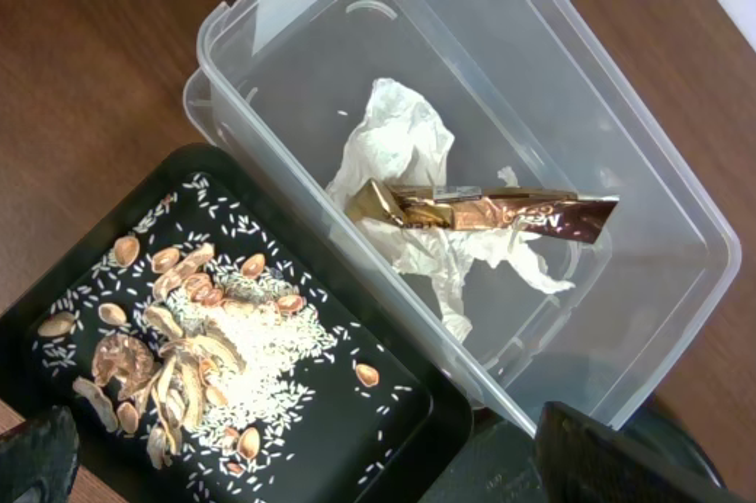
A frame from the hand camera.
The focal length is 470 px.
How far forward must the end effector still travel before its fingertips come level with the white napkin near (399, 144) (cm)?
Approximately 26.3 cm

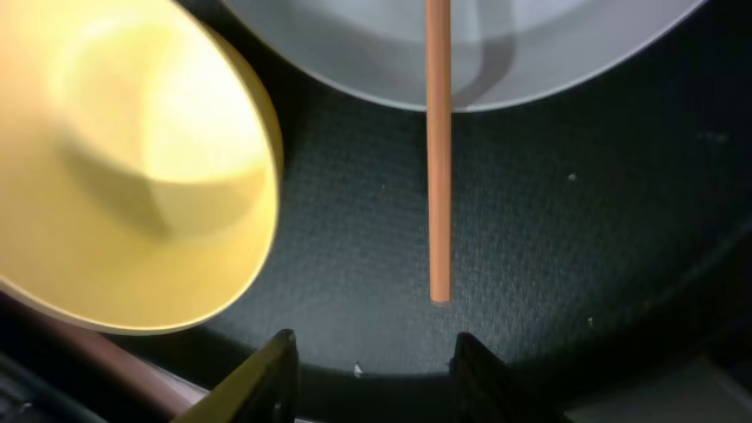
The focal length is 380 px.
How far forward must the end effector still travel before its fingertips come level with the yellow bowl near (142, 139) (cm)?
Approximately 8.0 cm

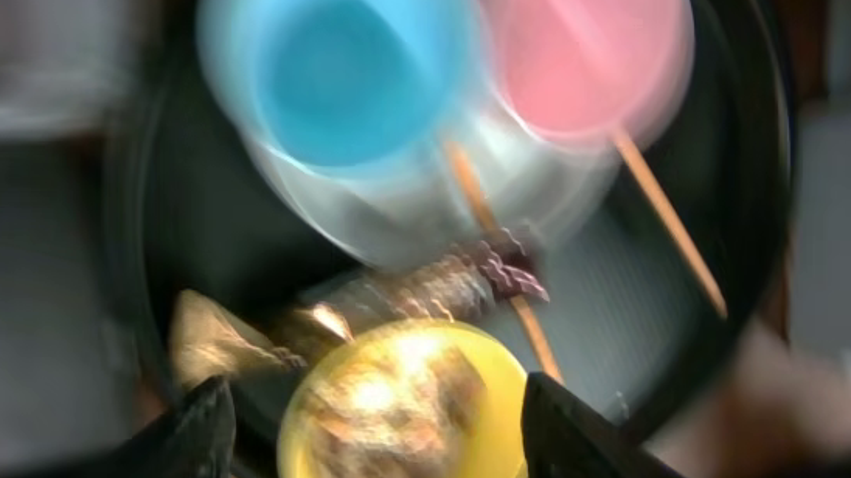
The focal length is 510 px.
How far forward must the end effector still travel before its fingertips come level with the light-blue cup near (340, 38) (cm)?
Approximately 17.2 cm

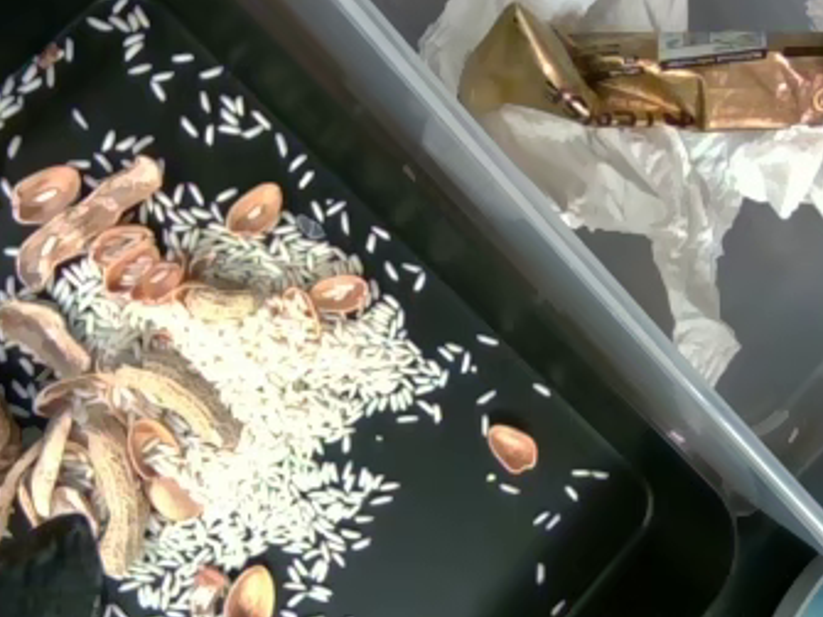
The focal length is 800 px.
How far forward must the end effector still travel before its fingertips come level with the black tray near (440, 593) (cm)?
Approximately 12.4 cm

